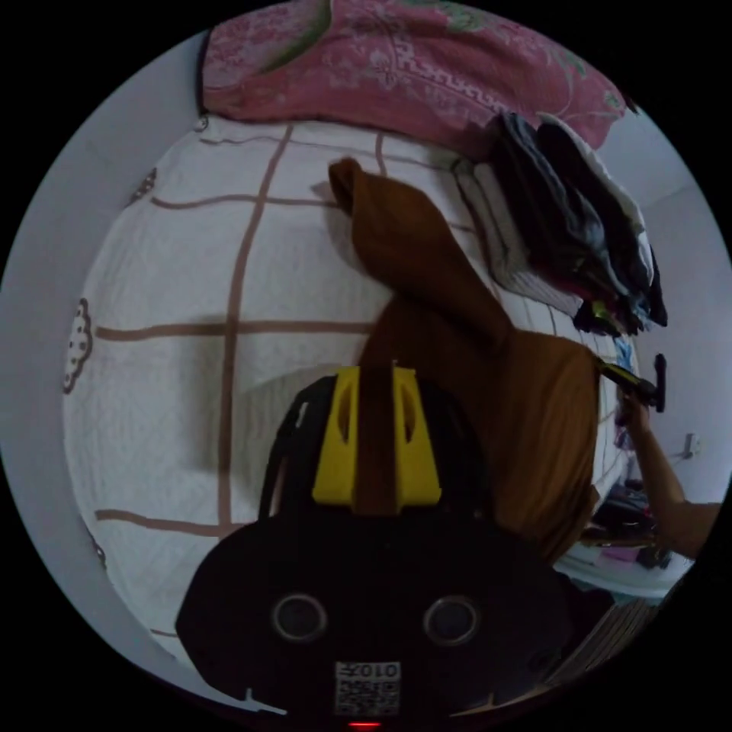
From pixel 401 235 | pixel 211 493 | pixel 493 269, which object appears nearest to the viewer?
pixel 211 493

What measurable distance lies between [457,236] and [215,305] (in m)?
0.363

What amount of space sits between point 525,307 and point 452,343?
23.0 centimetres

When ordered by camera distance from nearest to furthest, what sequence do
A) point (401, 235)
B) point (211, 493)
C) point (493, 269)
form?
1. point (211, 493)
2. point (401, 235)
3. point (493, 269)

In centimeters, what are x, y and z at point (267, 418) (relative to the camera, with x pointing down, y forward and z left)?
(4.2, 18.5, 9.4)

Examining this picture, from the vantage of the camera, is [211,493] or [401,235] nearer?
[211,493]

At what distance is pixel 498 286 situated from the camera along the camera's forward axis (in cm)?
30.7

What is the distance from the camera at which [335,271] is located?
0.729 feet

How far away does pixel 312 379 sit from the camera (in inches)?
7.94

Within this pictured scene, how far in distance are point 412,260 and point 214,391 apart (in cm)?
24.7

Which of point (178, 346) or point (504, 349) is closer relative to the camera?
point (178, 346)

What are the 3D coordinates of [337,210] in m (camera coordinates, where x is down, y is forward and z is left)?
(-0.218, 0.234, 0.040)

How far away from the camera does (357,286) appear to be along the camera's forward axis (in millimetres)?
228

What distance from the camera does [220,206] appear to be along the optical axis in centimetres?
18.5

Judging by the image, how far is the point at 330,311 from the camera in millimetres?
215

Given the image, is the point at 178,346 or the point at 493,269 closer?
the point at 178,346

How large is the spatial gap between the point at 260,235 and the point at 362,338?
0.175 m

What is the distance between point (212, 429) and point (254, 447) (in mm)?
44

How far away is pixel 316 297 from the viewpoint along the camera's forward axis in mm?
213

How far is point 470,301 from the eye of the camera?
0.762 ft

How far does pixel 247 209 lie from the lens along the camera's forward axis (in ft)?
0.644

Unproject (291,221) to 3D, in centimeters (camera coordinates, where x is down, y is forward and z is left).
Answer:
(-18.9, 21.4, 9.4)

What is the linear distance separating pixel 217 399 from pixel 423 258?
0.866 ft
